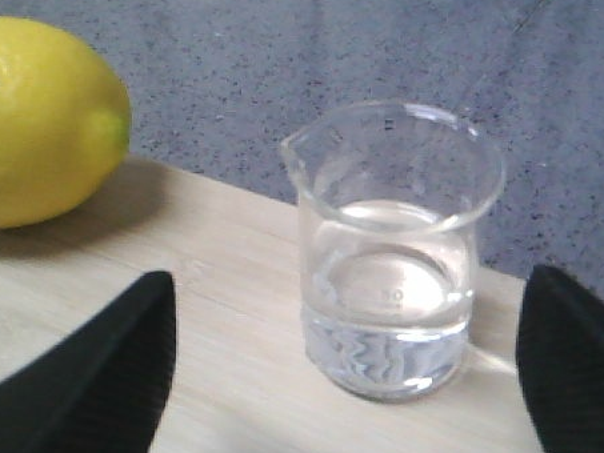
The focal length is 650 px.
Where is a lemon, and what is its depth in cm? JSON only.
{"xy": [28, 111], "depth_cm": 17.7}
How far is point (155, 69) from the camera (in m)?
0.347
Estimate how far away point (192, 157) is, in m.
0.280
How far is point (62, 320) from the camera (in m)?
0.180
